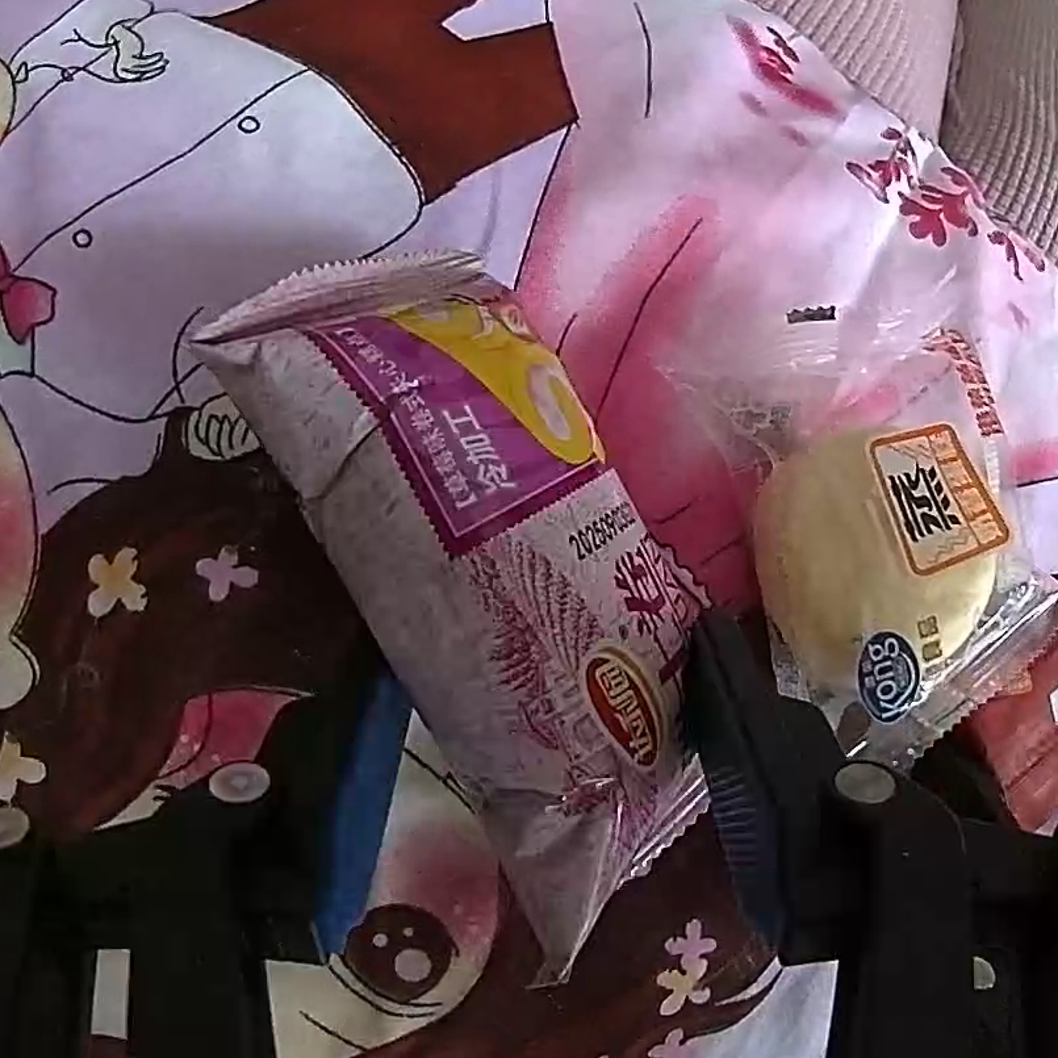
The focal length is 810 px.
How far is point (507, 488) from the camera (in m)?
0.10
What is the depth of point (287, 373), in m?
0.10
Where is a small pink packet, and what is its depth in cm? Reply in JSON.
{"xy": [439, 451], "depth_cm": 9.9}
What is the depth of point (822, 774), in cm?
7.9
